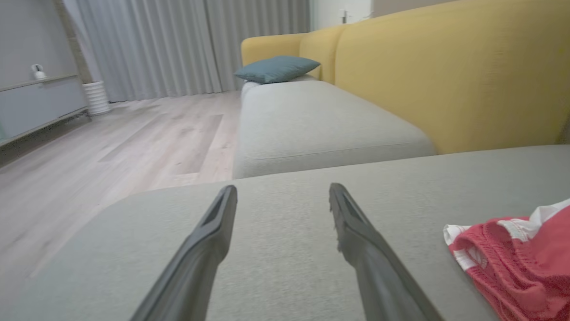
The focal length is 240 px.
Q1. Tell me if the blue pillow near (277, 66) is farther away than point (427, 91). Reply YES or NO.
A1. YES

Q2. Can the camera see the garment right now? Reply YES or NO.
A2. YES

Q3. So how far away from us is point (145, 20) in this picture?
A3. Roughly 313.3 centimeters

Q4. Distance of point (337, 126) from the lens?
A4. Roughly 68.6 centimeters

